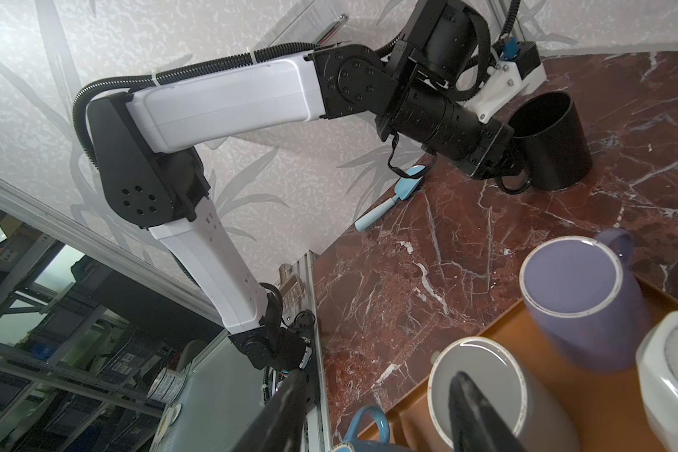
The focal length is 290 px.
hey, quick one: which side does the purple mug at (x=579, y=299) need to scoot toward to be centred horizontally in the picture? Left.
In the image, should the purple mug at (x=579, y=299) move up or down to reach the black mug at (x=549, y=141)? Up.
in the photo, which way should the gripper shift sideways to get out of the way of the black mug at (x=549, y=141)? Left.
